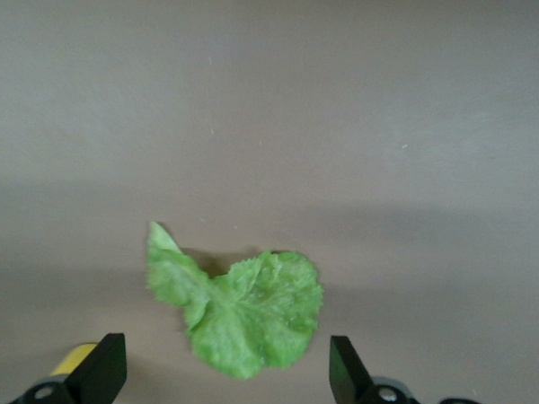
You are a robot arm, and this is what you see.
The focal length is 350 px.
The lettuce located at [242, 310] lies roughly 0.135 metres from the fingertips.
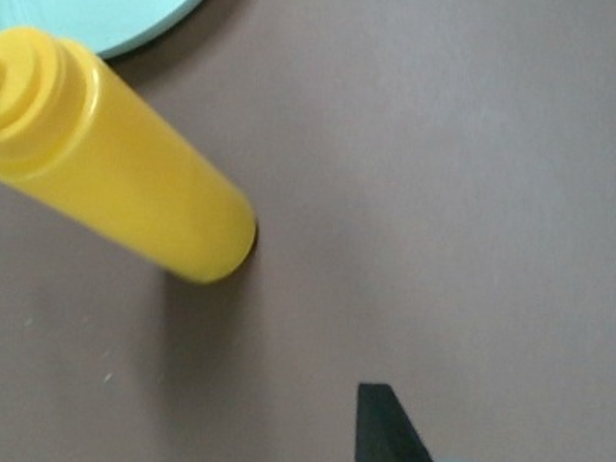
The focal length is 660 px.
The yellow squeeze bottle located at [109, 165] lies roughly 0.070 metres from the fingertips.
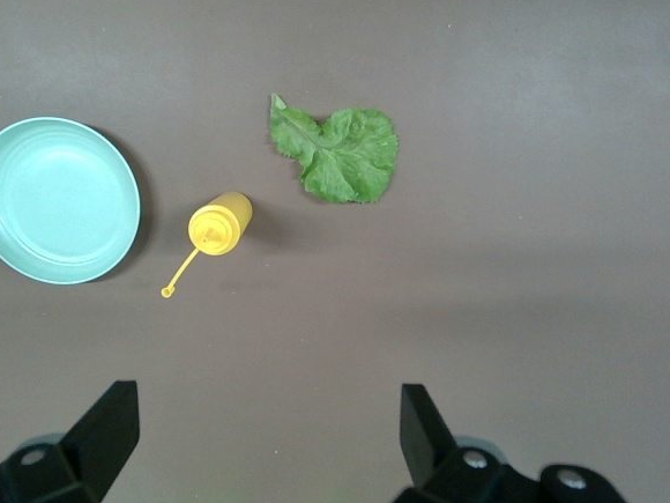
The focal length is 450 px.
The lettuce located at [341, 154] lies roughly 0.400 metres from the fingertips.
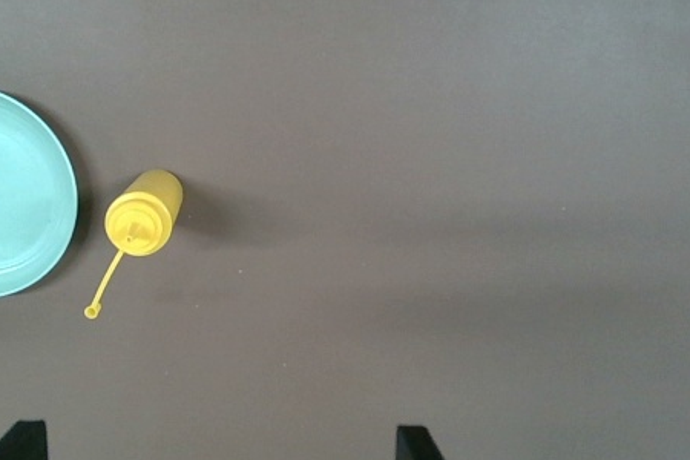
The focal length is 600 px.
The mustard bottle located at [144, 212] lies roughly 0.272 metres from the fingertips.
